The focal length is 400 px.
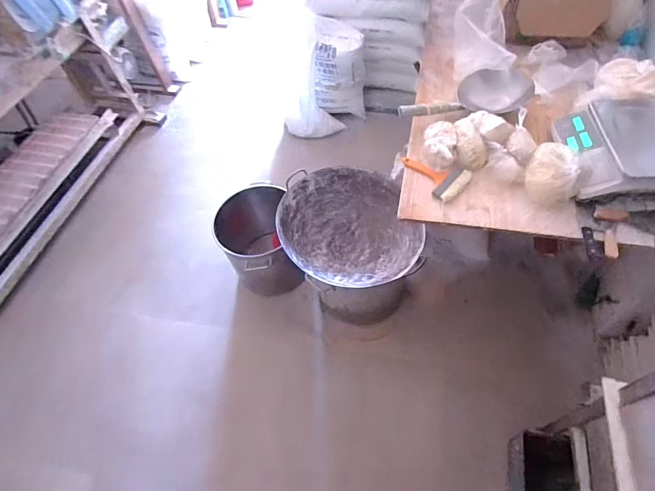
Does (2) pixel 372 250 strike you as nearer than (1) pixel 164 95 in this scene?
Yes

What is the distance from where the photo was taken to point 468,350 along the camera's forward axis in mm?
1642

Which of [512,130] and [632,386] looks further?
[512,130]

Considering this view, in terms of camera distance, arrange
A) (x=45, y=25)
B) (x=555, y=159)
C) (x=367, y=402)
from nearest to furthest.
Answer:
(x=555, y=159)
(x=367, y=402)
(x=45, y=25)

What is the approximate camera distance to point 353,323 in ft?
5.411

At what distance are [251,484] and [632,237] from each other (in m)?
1.341

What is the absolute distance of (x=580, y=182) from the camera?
0.976 m

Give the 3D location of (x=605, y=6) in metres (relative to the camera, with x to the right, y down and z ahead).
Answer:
(0.945, -0.811, 1.256)

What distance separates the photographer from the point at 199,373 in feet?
6.283

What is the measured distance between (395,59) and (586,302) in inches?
61.16

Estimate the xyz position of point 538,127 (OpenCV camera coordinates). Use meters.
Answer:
(0.664, -0.373, 1.193)

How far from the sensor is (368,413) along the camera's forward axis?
1529mm

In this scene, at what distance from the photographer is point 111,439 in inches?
69.86

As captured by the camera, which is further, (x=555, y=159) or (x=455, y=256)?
(x=455, y=256)

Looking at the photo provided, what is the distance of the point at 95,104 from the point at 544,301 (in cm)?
261.3

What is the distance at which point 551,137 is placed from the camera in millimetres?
1171

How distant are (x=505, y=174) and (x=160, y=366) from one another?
5.406 ft

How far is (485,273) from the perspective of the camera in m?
1.692

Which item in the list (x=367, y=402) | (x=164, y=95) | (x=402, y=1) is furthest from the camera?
(x=164, y=95)

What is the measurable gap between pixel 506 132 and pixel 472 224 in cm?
29.1

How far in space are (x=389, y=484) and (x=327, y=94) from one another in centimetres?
183.1

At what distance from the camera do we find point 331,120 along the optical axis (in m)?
2.257

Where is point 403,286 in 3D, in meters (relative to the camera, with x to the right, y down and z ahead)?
(0.335, 0.174, 1.711)
